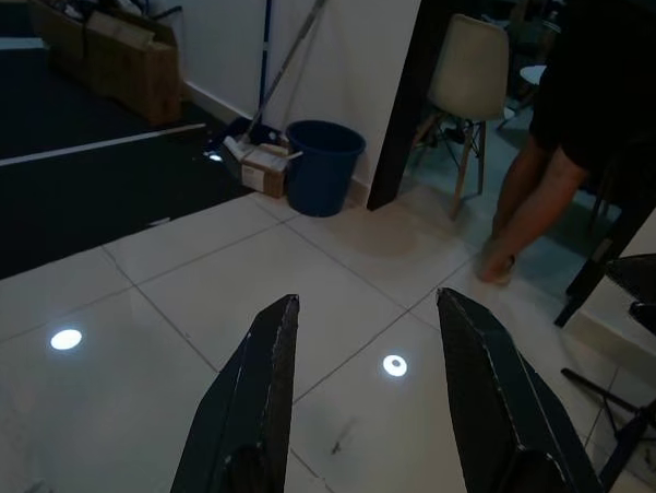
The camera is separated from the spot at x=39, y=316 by 40 inches.
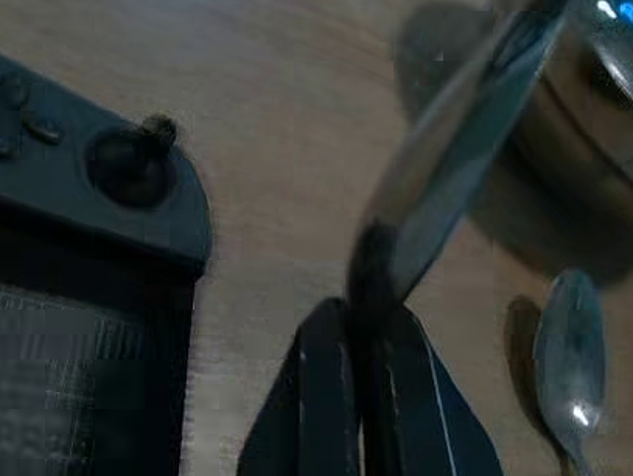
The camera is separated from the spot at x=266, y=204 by 7 inches.
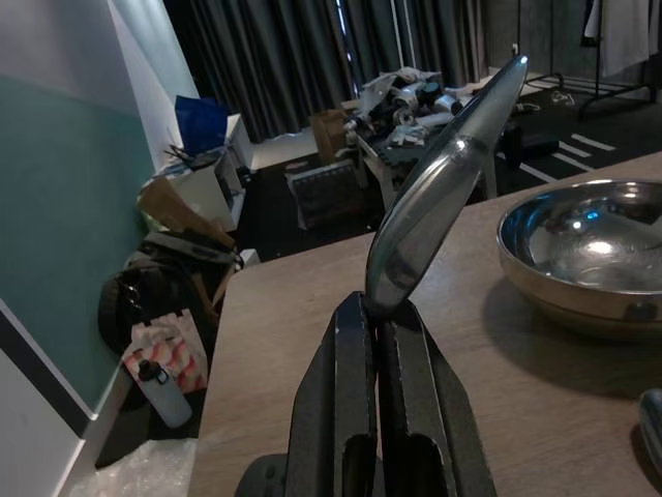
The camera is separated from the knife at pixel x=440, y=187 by 3 inches.
